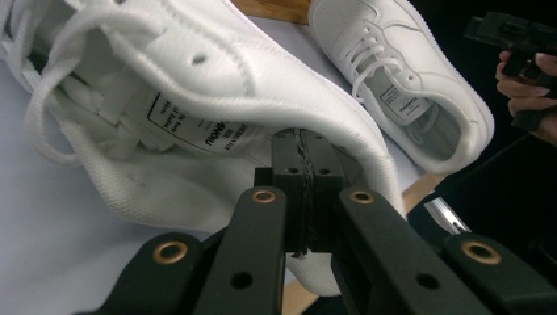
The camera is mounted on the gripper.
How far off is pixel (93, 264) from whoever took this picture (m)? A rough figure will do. 0.13 meters
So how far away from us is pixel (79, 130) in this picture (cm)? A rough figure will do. 10 centimeters
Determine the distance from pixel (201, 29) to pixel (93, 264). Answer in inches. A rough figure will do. 5 inches
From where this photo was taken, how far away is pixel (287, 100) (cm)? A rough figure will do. 10 centimeters
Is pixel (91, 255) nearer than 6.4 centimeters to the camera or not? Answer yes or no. no
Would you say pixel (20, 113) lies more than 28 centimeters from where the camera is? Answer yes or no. no
